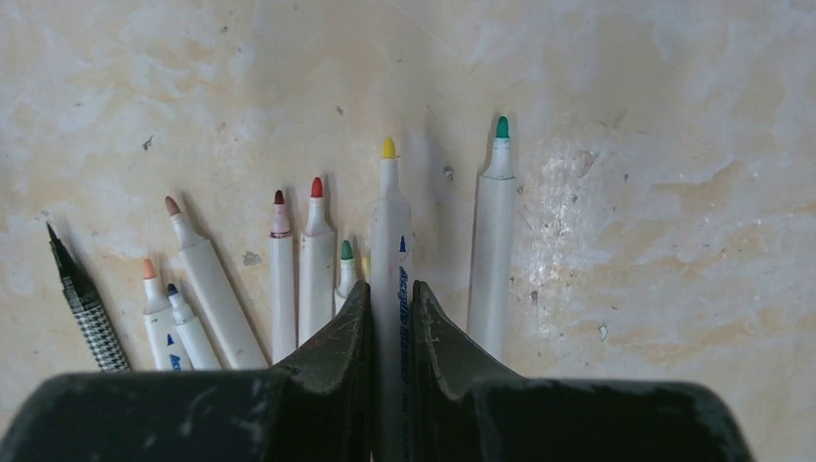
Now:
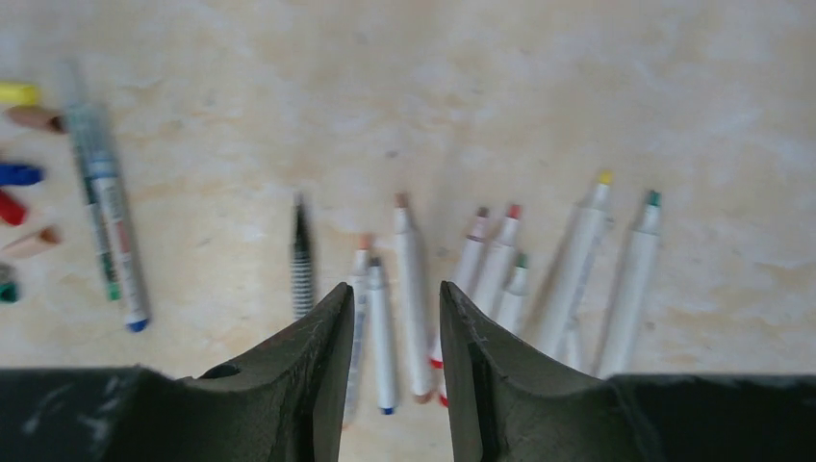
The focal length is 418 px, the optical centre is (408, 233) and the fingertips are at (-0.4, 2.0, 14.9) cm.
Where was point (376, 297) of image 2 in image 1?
[186, 333]
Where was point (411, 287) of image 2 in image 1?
[215, 313]
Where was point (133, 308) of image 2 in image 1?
out of view
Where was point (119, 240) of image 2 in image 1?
out of view
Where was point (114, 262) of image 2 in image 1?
out of view
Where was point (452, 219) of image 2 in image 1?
[248, 214]
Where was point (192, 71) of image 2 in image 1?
out of view
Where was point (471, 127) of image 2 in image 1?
[230, 83]
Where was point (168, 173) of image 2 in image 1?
out of view
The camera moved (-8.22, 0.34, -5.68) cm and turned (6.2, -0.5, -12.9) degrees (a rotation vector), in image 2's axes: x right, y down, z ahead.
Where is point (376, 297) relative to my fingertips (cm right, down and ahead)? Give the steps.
Same point in image 1: (186, 333)
Lens distortion: small
With the camera's turn undone = (186, 333) rotated by (-6.2, 0.5, 12.9) degrees = (163, 328)
Shift in x = 163 - 376 = -213 px
Pixels from centre = 163 - 408 = -245 px
Depth = (focal length × move right - pixels from centre × move ahead) / shift = (418 × (-8.22) - (-245) × (-5.68)) / (-213) = (-3435.96 - 1391.6) / (-213) = -4827.56 / (-213) = 22.7 cm
Right of the camera = (x - centre x) × depth / focal length = (376 - 408) × 22.7 / 418 = -1.7 cm
Down from the camera = (y - centre y) × depth / focal length = (297 - 233) × 22.7 / 418 = 3.5 cm
Offset = (right, down, depth) - fingertips = (-1.7, 3.5, 22.7) - (-0.4, 2.0, 14.9) = (-1.3, 1.5, 7.8) cm
Between the fingers? no
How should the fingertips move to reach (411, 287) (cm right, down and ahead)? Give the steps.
Same point in image 1: (215, 313)
Lens distortion: small
With the camera's turn undone = (215, 313) rotated by (-6.2, 0.5, 12.9) degrees = (197, 314)
Shift in x = 197 - 411 = -214 px
Pixels from centre = 197 - 408 = -211 px
Depth = (focal length × move right - pixels from centre × move ahead) / shift = (418 × (-8.22) - (-211) × (-5.68)) / (-214) = (-3435.96 - 1198.48) / (-214) = -4634.44 / (-214) = 21.7 cm
Right of the camera = (x - centre x) × depth / focal length = (411 - 408) × 21.7 / 418 = 0.2 cm
Down from the camera = (y - centre y) × depth / focal length = (287 - 233) × 21.7 / 418 = 2.8 cm
Offset = (right, down, depth) - fingertips = (0.2, 2.8, 21.7) - (-0.4, 2.0, 14.9) = (0.6, 0.8, 6.8) cm
Between the fingers? no
